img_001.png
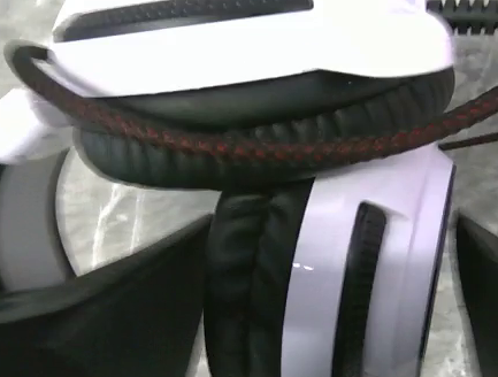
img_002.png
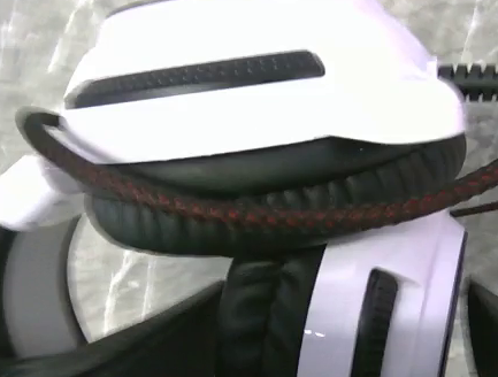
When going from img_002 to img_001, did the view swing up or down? down
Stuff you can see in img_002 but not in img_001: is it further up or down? up
